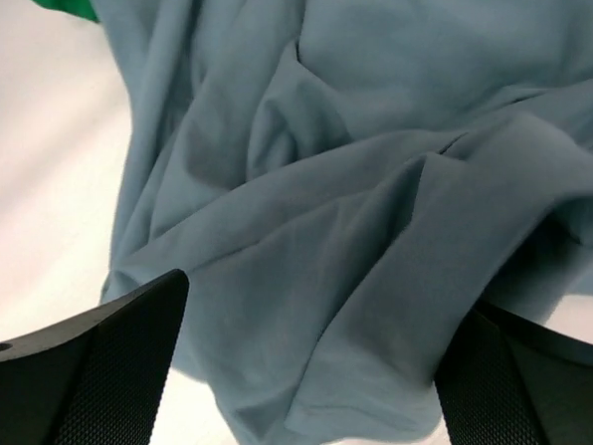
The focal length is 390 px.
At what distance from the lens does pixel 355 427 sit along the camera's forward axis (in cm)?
15.2

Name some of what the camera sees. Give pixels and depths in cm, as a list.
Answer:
- blue-grey t-shirt (360, 148): 17.8 cm

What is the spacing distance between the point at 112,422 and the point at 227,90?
17.2 centimetres

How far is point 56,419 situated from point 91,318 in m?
0.03

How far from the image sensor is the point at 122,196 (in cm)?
22.3

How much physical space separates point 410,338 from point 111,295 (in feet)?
0.55

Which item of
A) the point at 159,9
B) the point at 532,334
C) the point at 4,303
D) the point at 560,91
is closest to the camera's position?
the point at 532,334

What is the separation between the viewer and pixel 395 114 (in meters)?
0.20

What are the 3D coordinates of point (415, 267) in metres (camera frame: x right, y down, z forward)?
(0.033, 0.012, 0.106)

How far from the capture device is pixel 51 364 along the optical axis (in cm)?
7.4

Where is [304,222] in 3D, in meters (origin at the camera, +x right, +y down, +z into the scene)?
(0.004, 0.000, 0.164)

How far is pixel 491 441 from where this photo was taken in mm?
88

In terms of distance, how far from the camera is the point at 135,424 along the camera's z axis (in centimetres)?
10.9

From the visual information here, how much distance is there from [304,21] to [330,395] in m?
0.19

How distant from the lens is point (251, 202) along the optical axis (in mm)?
179

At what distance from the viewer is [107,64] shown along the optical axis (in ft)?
0.85

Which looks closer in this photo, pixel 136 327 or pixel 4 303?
pixel 136 327
